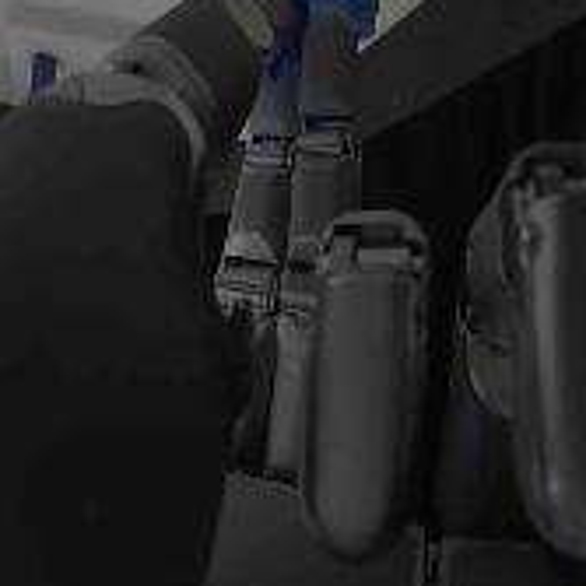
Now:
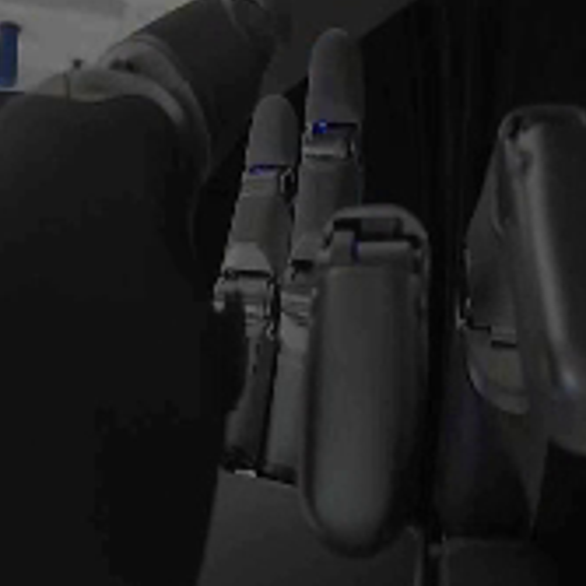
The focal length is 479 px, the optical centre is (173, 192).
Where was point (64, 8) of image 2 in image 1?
[111, 41]
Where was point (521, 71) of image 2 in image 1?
out of view
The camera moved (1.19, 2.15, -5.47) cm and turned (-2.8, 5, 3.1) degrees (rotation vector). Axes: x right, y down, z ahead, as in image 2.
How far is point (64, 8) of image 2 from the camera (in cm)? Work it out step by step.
In image 1: (111, 41)
Lens distortion: too large to triangulate
Estimated depth ≈ 32.1 cm
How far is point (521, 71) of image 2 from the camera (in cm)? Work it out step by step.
In image 1: out of view, so can't triangulate
Estimated depth ≈ 64.3 cm
